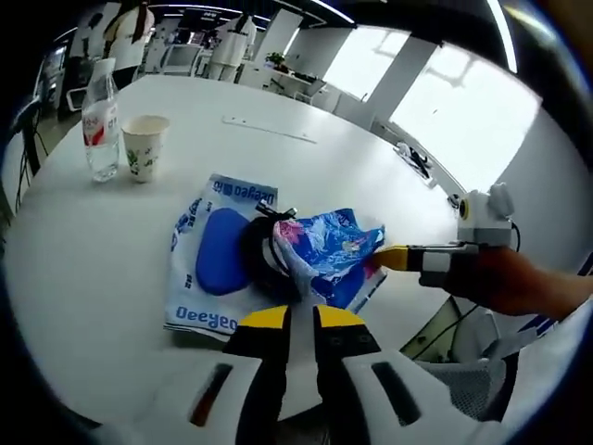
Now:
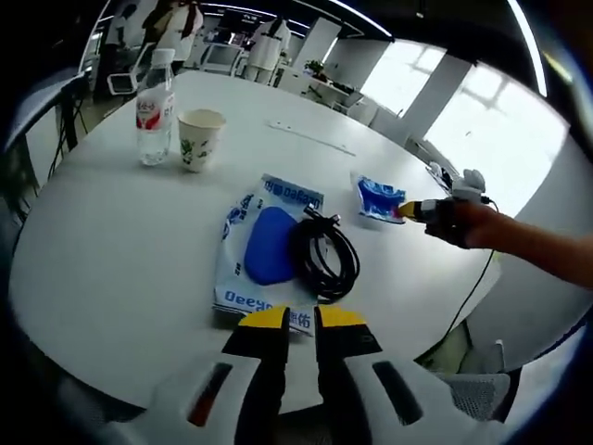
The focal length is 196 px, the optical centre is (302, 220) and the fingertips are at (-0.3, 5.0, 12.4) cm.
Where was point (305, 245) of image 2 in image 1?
[258, 246]
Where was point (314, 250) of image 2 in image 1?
[269, 251]
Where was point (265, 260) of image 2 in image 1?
[217, 268]
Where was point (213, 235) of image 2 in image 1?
[163, 247]
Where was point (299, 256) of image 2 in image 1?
[253, 259]
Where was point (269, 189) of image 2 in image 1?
[218, 190]
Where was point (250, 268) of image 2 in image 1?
[202, 278]
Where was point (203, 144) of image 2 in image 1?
[147, 152]
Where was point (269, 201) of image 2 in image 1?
[219, 203]
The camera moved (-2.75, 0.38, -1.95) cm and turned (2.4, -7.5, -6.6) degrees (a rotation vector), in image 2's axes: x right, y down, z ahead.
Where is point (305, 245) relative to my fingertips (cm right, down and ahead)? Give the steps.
In image 1: (258, 246)
Lens distortion: small
Corrected for the turn = (258, 246) rotated by (-2.4, 7.5, 6.6) degrees = (281, 250)
Shift in x = 281 − 305 = -24 px
Pixels from centre = 281 − 302 = -21 px
Depth = (focal length × move right − pixels from centre × move ahead) ÷ shift = (196 × (-2.75) − (-21) × (-1.95)) ÷ (-24) = (-539 − 40.95) ÷ (-24) = -579.95 ÷ (-24) = 24.2 cm
Right of the camera = (x − centre x) × depth ÷ focal length = (305 − 302) × 24.2 ÷ 196 = 0.4 cm
Down from the camera = (y − centre y) × depth ÷ focal length = (245 − 220) × 24.2 ÷ 196 = 3.1 cm
Offset = (right, down, depth) − fingertips = (0.4, 3.1, 24.2) − (-0.3, 5.0, 12.4) = (0.7, -1.9, 11.8) cm
Between the fingers? no
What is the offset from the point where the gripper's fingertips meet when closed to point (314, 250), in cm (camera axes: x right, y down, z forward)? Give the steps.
In image 1: (269, 251)
Lens distortion: small
Corrected for the turn = (269, 251) rotated by (-2.4, 7.5, 6.6) degrees = (291, 256)
Shift in x = 291 − 314 = -23 px
Pixels from centre = 291 − 302 = -11 px
Depth = (focal length × move right − pixels from centre × move ahead) ÷ shift = (196 × (-2.75) − (-11) × (-1.95)) ÷ (-23) = (-539 − 21.45) ÷ (-23) = -560.45 ÷ (-23) = 24.4 cm
Right of the camera = (x − centre x) × depth ÷ focal length = (314 − 302) × 24.4 ÷ 196 = 1.5 cm
Down from the camera = (y − centre y) × depth ÷ focal length = (250 − 220) × 24.4 ÷ 196 = 3.7 cm
Offset = (right, down, depth) − fingertips = (1.5, 3.7, 24.4) − (-0.3, 5.0, 12.4) = (1.8, -1.3, 12.0) cm
Between the fingers? no
